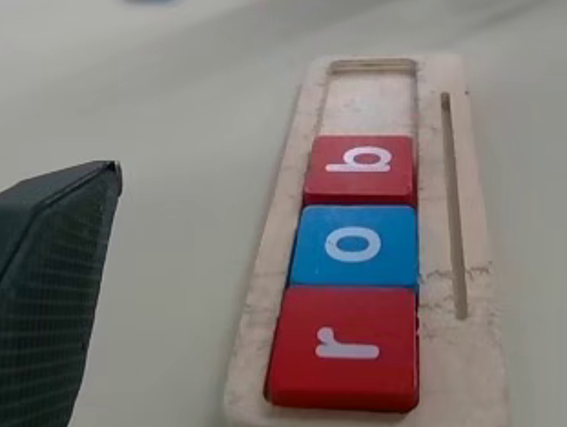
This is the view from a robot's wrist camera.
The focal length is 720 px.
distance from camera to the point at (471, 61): 11.0 in
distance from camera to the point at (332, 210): 7.5 in
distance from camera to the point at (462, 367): 6.1 in
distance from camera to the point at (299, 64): 11.5 in
